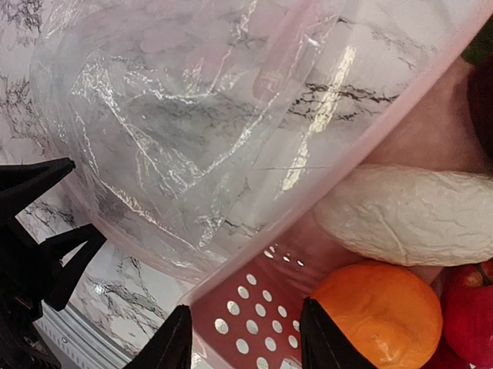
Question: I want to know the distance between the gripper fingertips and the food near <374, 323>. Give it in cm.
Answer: The food near <374, 323> sits 6.1 cm from the gripper's fingertips.

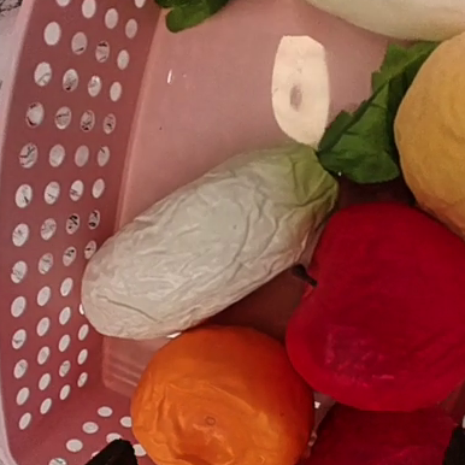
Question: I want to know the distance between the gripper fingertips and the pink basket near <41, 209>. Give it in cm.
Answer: The pink basket near <41, 209> sits 12.6 cm from the gripper's fingertips.

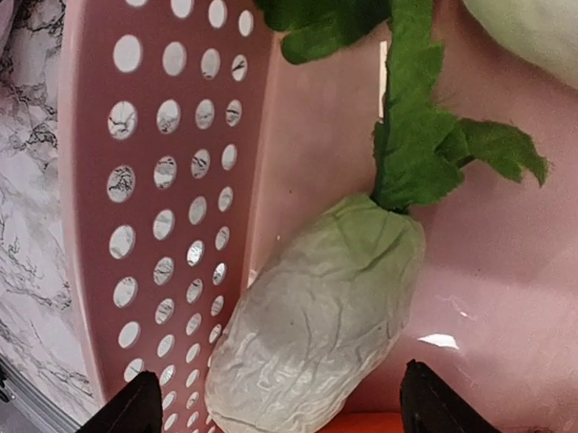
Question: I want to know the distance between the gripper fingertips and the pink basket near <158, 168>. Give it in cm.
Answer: The pink basket near <158, 168> sits 6.9 cm from the gripper's fingertips.

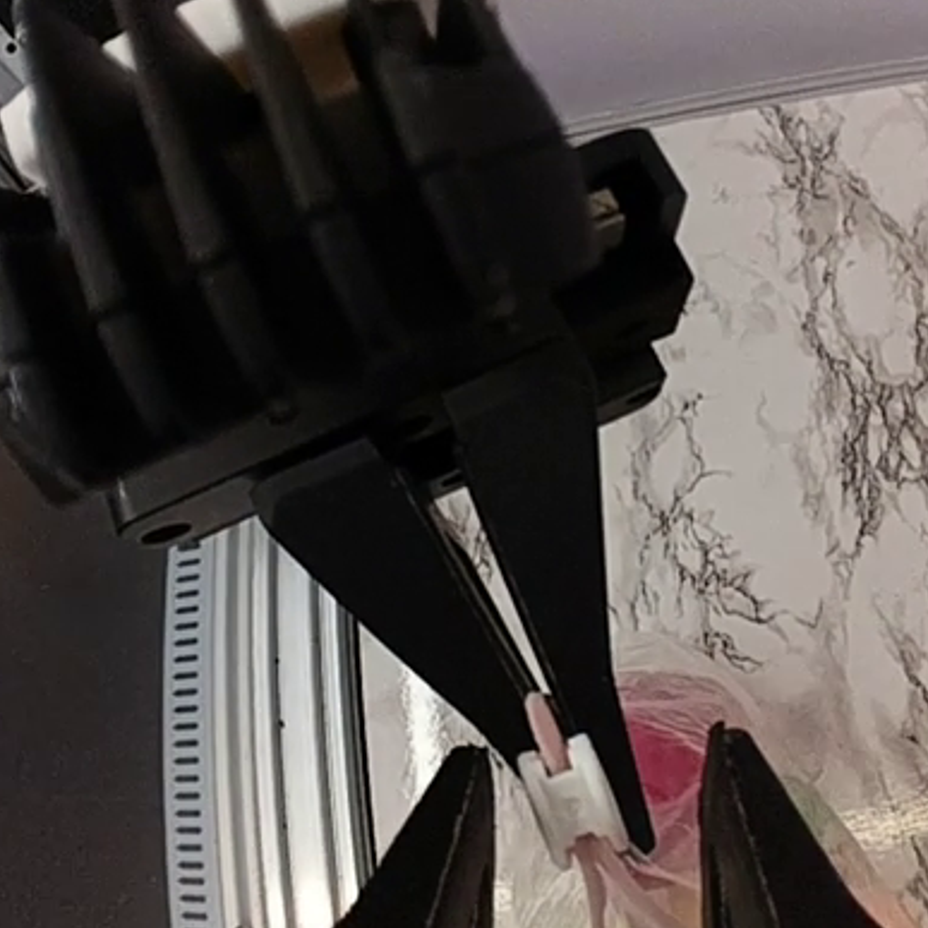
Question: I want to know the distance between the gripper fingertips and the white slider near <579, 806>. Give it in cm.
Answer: The white slider near <579, 806> sits 2.5 cm from the gripper's fingertips.

